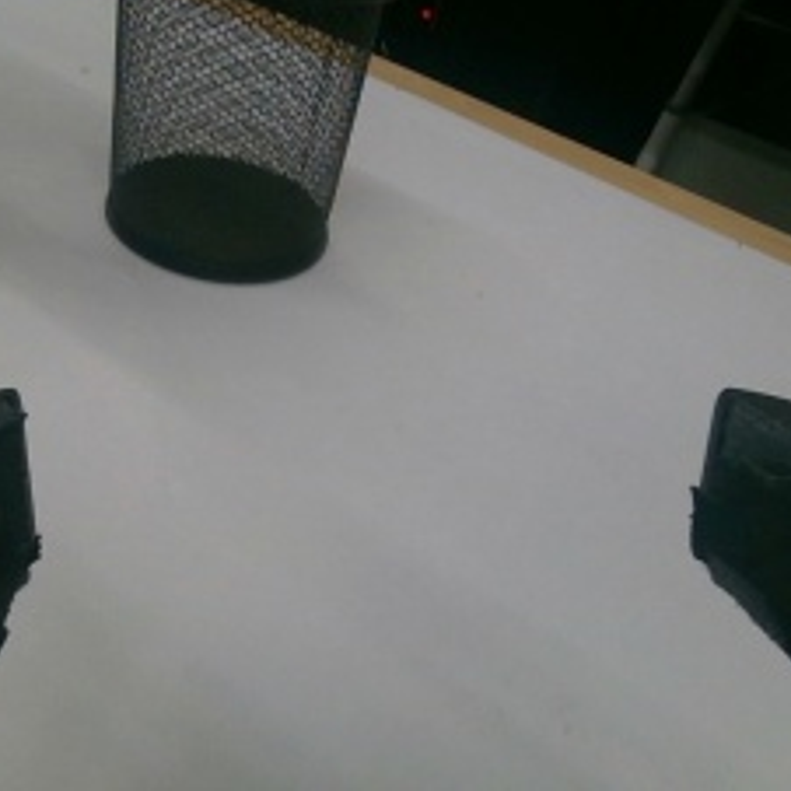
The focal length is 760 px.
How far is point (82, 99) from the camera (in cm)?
34.4
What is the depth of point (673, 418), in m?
0.253
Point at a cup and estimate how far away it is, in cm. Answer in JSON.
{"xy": [236, 110], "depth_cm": 22.9}
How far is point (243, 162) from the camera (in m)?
0.241
